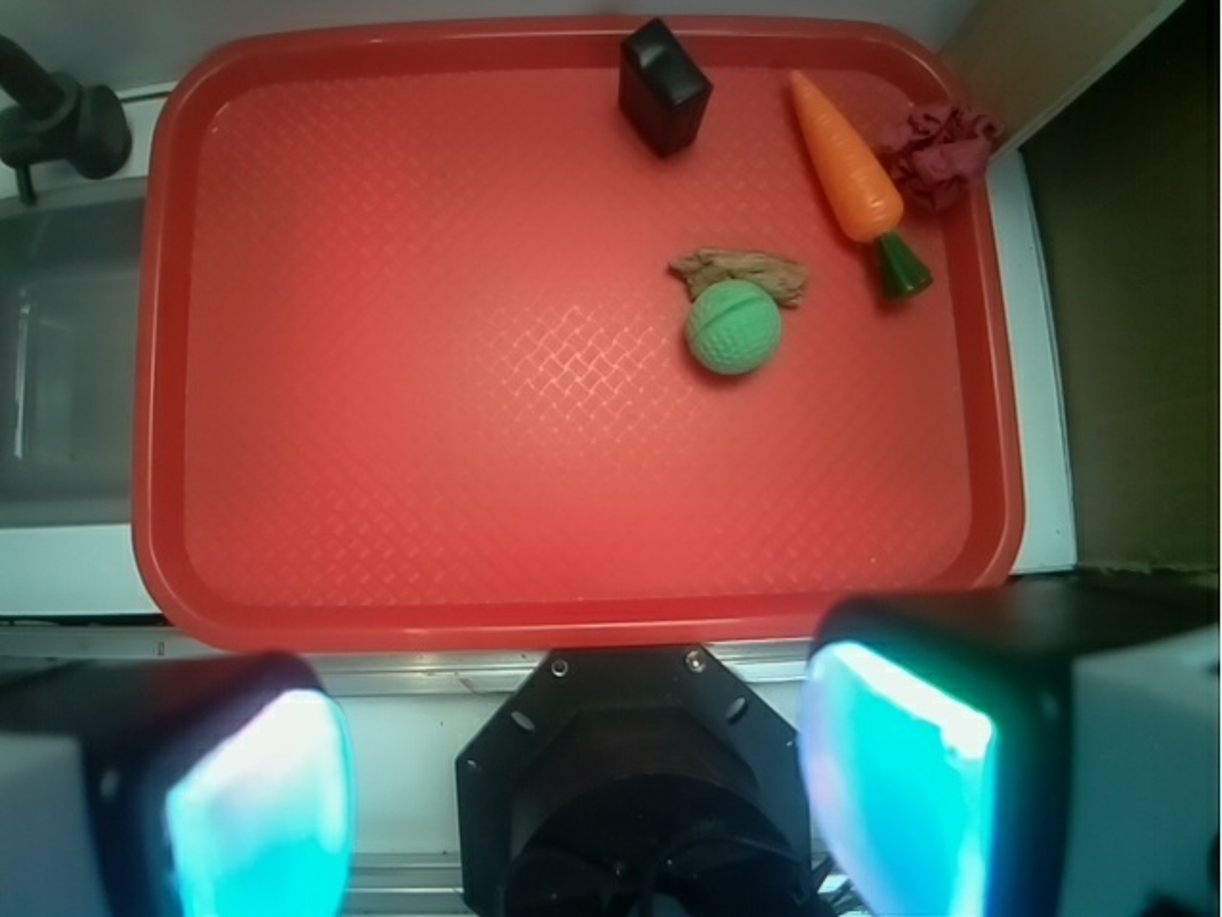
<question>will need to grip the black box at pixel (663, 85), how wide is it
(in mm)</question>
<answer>About 53 mm, judging by the image.</answer>
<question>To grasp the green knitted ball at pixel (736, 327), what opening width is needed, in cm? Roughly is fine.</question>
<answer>I'd put it at 4 cm.</answer>
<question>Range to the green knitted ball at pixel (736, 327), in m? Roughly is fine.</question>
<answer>It's roughly 0.26 m from the lens.</answer>
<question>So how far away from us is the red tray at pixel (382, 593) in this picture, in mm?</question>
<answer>288 mm or so.</answer>
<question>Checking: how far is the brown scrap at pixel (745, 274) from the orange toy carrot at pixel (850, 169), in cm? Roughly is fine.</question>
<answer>The distance is about 8 cm.</answer>
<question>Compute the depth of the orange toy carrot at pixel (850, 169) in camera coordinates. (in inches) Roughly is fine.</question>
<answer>Depth: 12 in.</answer>
